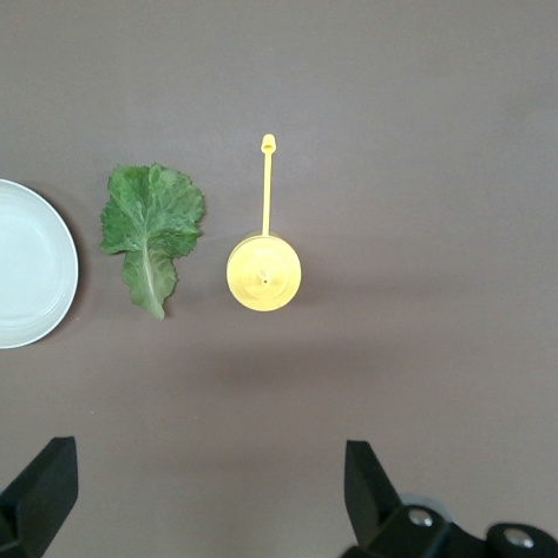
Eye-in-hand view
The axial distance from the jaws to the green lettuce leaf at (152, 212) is 0.369 metres.
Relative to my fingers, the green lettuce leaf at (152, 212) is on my left.
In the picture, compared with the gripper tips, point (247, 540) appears lower.
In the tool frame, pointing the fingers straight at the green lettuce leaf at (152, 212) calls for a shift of 0.091 metres to the left and 0.099 metres up.
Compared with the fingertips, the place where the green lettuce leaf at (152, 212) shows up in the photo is higher.
